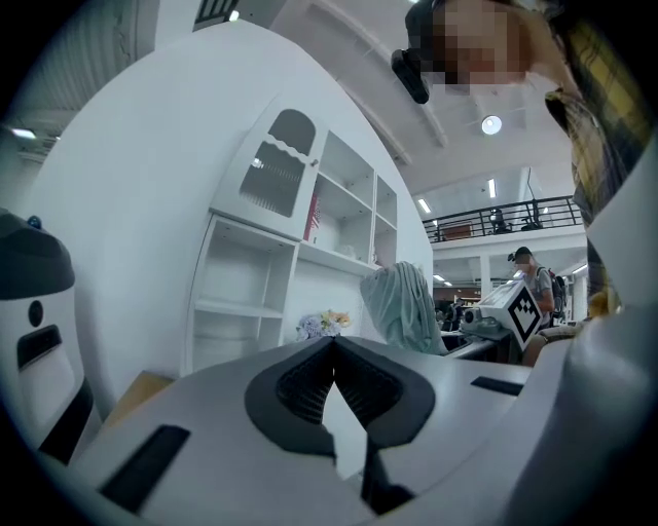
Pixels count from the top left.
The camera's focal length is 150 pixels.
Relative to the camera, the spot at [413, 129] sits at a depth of 356.7 cm.
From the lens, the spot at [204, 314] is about 48.7 cm away.
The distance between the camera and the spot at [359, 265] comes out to 75.6 cm.
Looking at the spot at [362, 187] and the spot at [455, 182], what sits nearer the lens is the spot at [362, 187].
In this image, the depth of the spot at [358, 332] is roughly 102.2 cm.
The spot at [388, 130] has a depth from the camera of 386.4 cm.
